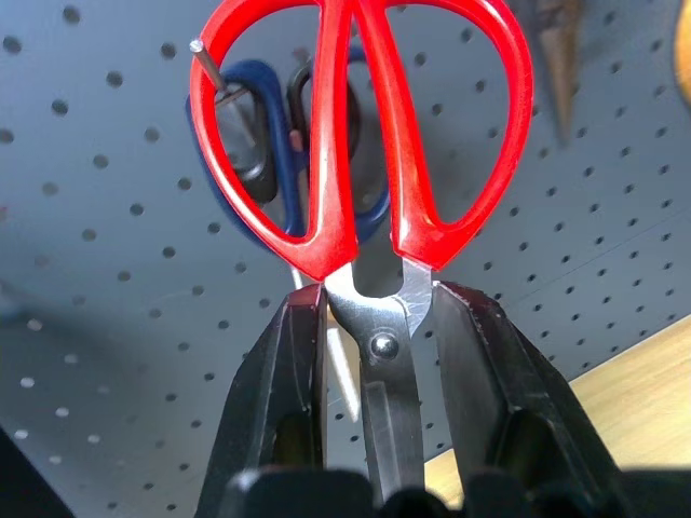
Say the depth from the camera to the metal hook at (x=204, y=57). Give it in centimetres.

10.6 cm

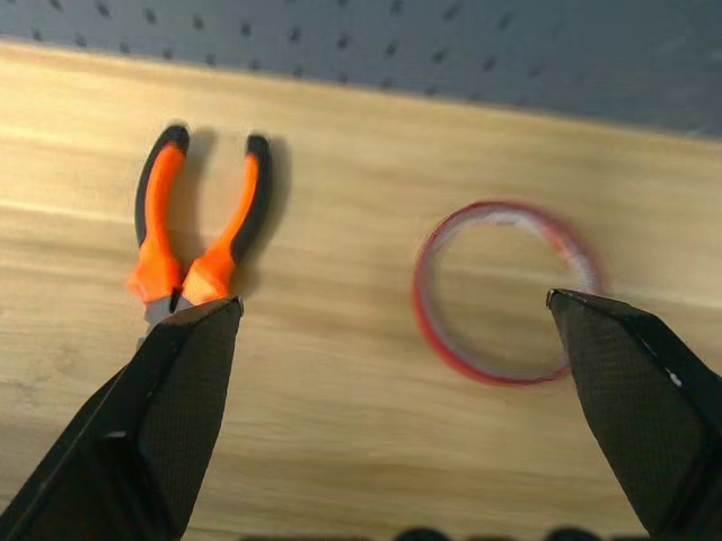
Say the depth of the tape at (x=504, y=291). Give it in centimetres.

21.7 cm

